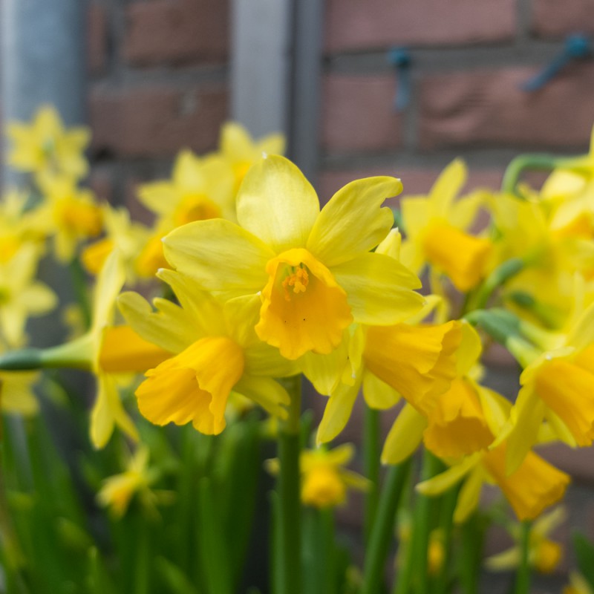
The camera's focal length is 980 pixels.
Check the length of the white-yellow petal at pixel (353, 220).

approx. 2.7 centimetres

Compute the real length of the yellow daffodil at pixel (301, 258).

approx. 6.1 centimetres

Edge to edge, how wide is the white-yellow petal at pixel (353, 220)?

approx. 1.6 centimetres

